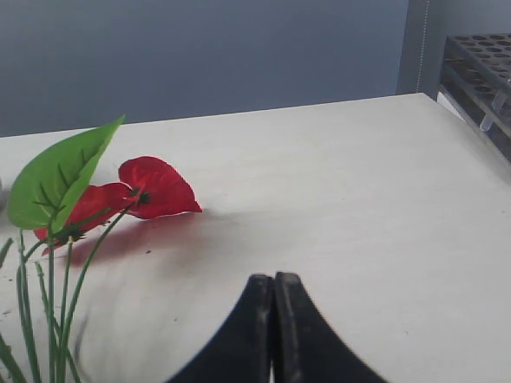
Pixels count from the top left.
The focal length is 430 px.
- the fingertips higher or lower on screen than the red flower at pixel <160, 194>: lower
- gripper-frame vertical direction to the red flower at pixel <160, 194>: down
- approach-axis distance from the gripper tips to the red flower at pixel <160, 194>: 285mm
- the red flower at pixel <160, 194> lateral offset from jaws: left by 108mm
